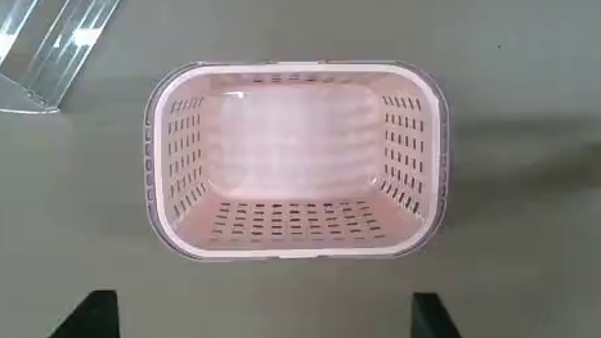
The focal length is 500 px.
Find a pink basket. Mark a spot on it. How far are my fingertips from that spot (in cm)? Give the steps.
Where the fingertips would meet: at (267, 300), depth ≈ 15.6 cm
Pink basket: at (279, 160), depth ≈ 66.6 cm
Ahead = object depth - fingertip depth = 66.6 - 15.6 = 51.0 cm
Right of the fingertips ≈ -1.1 cm
Down from the fingertips ≈ -2.2 cm
Total distance = sqrt(ahead^2 + right^2 + down^2) = sqrt(51.0^2 + (-1.1)^2 + (-2.2)^2) = 51.1 cm
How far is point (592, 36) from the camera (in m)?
0.666
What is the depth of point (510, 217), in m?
0.692
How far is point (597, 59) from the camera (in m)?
0.670
